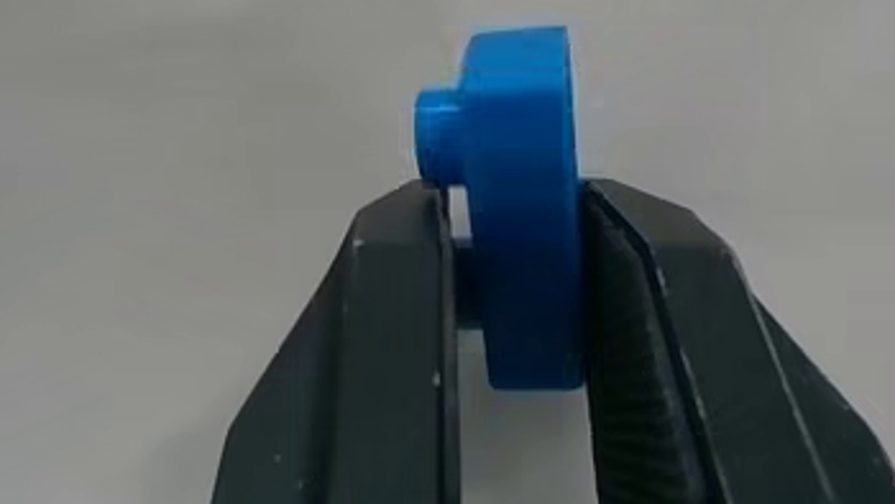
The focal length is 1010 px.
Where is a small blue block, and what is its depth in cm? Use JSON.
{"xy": [512, 188], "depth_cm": 8.7}
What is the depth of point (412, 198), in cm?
8.7
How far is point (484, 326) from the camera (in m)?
0.093
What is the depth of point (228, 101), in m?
0.121
